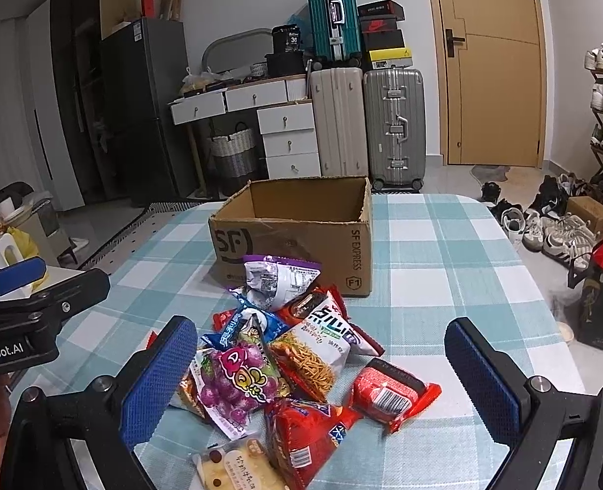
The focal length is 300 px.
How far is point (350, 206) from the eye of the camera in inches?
18.19

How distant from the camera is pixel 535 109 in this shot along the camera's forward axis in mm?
1675

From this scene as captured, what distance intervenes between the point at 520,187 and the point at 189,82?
2387 millimetres

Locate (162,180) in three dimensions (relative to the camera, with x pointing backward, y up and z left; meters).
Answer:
(-2.010, 0.460, 1.017)

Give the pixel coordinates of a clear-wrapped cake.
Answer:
(241, 481)

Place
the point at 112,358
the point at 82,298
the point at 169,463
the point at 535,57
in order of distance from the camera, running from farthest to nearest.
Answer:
the point at 535,57 → the point at 112,358 → the point at 169,463 → the point at 82,298

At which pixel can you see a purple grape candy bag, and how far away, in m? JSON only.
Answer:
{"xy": [236, 383], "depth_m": 0.224}

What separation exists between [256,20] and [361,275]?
7.159 ft

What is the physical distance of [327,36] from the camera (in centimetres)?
143.2

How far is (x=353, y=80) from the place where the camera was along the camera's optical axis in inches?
59.13

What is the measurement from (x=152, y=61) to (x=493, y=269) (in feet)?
7.125

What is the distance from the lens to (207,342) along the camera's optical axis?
27.6 centimetres

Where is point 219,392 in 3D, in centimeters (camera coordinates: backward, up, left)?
(-22.6, -12.4, 7.0)

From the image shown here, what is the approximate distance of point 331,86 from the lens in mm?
1544

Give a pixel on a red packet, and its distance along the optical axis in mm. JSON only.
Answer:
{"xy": [393, 393], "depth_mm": 214}

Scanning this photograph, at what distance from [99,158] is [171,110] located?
0.884 metres

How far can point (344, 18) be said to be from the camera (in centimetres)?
136.1

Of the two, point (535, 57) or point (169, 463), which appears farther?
point (535, 57)

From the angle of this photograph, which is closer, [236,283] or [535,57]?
[236,283]

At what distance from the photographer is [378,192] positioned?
5.755 feet

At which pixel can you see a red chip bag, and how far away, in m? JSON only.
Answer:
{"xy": [307, 442], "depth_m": 0.170}
